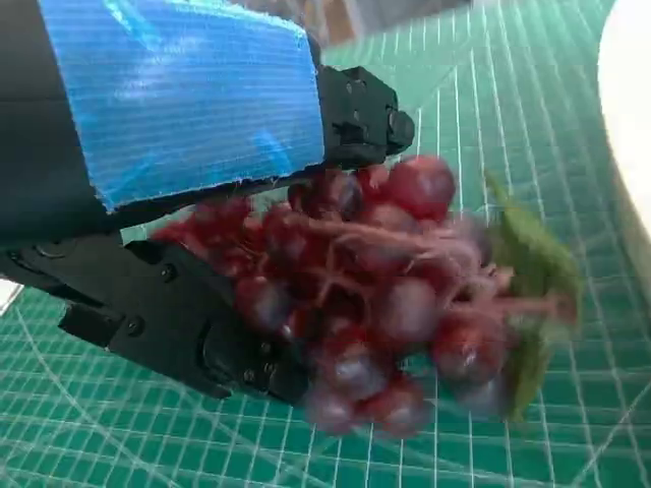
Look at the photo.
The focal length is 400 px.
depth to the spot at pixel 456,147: 20.4 centimetres.
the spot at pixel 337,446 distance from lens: 12.2 centimetres.
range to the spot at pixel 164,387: 16.0 centimetres.
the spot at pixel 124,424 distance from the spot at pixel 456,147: 19.5 centimetres.
